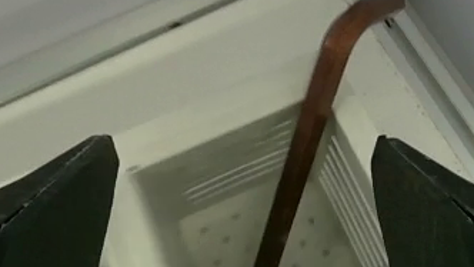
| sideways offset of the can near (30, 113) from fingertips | can't see any can |
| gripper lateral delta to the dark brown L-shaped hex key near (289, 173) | right 18 millimetres |
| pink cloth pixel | pink cloth not found |
